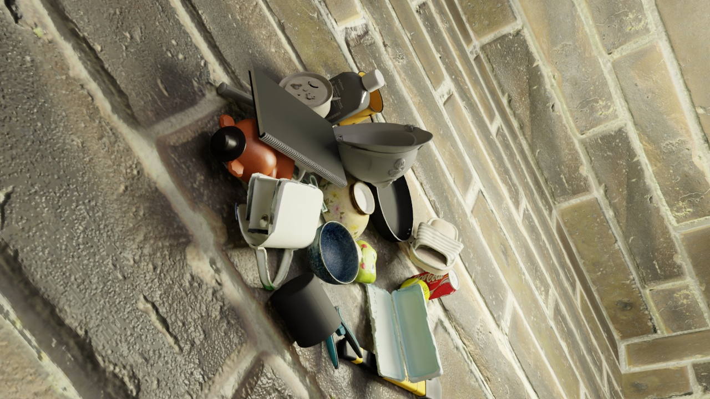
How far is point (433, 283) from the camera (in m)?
1.128
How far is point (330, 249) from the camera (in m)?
0.871
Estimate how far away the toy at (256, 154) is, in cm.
80.8
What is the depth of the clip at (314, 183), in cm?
95.6
